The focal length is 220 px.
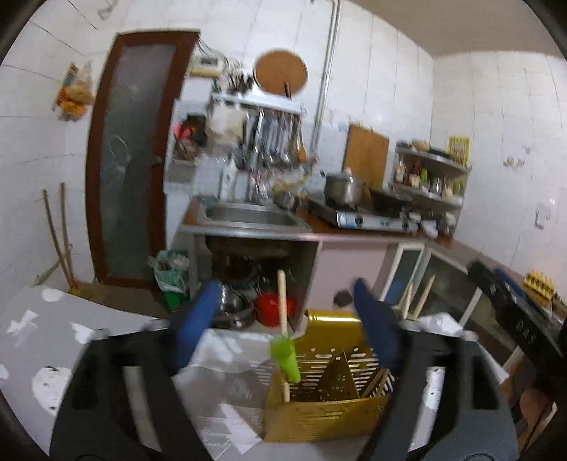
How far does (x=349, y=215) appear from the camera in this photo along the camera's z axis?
110.3 cm

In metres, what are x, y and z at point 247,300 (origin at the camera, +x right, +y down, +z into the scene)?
(-0.197, 0.407, 1.148)

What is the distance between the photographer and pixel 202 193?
1300 mm

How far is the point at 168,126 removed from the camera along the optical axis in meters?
1.10

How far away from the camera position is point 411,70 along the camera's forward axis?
1.47m

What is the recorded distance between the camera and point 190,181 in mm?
1256

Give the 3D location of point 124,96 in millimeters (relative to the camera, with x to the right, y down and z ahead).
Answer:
(-1018, -828, 931)

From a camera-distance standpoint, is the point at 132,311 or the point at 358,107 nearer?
the point at 132,311

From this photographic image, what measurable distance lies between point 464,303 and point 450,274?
23.2cm

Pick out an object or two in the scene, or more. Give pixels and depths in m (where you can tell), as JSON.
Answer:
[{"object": "wooden handle", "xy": [283, 304]}, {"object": "gold perforated utensil holder", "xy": [330, 408], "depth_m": 0.131}]

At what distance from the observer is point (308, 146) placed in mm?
1411

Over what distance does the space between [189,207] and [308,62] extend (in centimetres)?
124.9

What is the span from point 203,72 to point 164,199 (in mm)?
837

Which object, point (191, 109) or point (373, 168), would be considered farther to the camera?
point (373, 168)

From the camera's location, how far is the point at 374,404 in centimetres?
13.4

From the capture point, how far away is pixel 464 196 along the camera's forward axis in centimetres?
144.5

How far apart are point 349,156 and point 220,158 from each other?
3.036 ft

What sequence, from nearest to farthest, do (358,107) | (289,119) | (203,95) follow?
1. (203,95)
2. (289,119)
3. (358,107)
